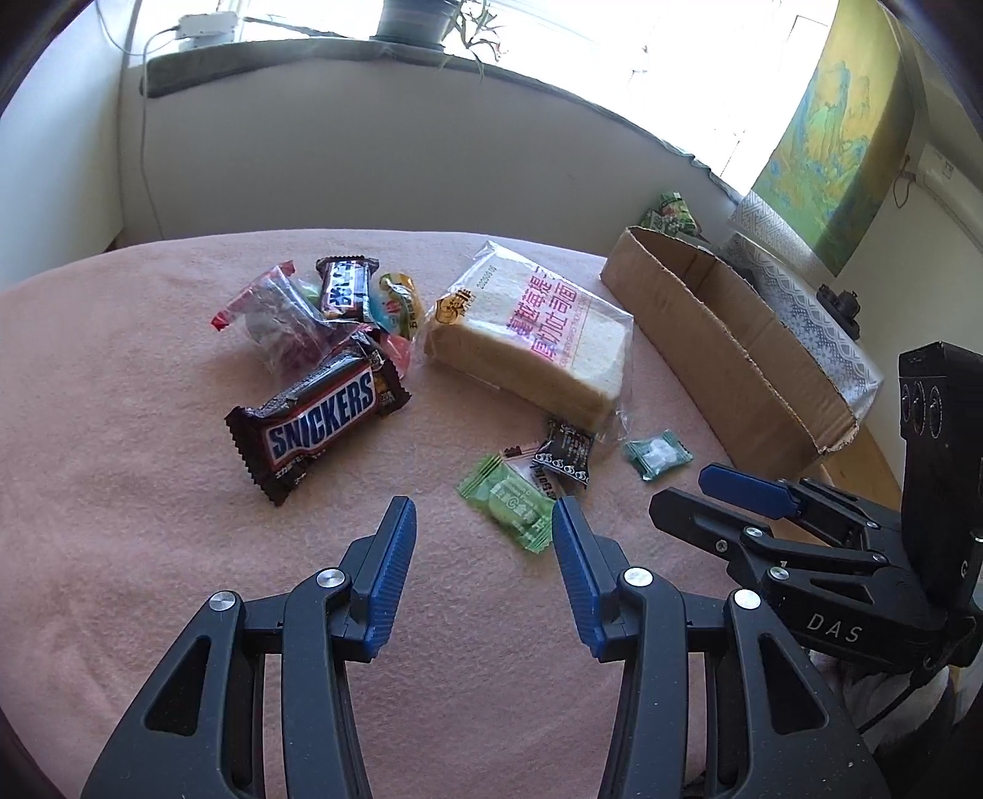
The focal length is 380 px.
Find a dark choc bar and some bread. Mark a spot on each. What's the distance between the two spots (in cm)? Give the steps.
Dark choc bar: pixel (281, 436), depth ≈ 13.0 cm
Bread: pixel (513, 326), depth ≈ 19.0 cm
Difference in the image plane ≈ 10.7 cm
Depth difference = 19.0 - 13.0 = 6.0 cm
Total distance = sqrt(difference in the image plane^2 + depth difference^2) = sqrt(10.7^2 + 6.0^2) = 12.3 cm
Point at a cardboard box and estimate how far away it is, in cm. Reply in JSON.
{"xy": [766, 397], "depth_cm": 18.8}
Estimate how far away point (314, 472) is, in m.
0.143
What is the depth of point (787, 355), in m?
0.295
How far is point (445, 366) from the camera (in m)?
0.204
